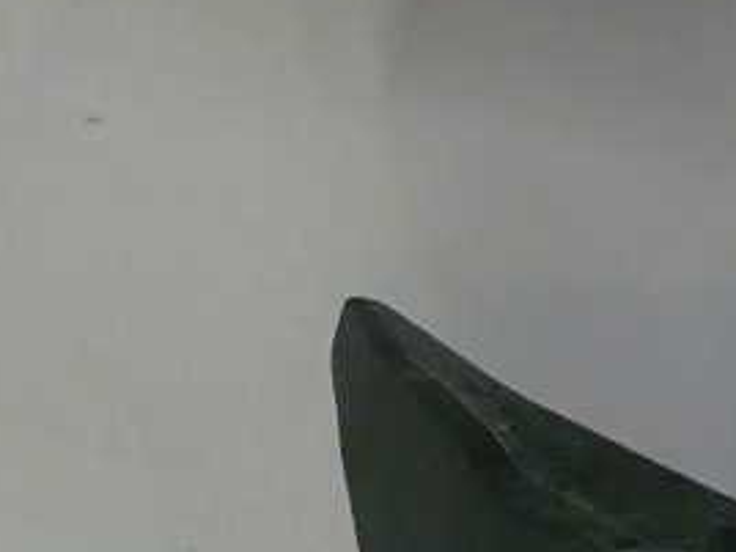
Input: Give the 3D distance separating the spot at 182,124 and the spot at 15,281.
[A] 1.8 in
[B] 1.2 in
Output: [A] 1.8 in
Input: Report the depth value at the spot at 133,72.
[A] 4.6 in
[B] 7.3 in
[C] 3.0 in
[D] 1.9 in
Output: [B] 7.3 in
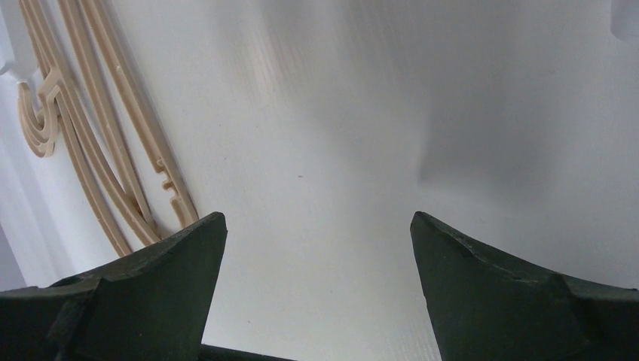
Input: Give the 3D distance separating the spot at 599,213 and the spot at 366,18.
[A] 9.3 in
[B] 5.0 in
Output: [B] 5.0 in
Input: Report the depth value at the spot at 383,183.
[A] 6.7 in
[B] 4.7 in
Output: [A] 6.7 in
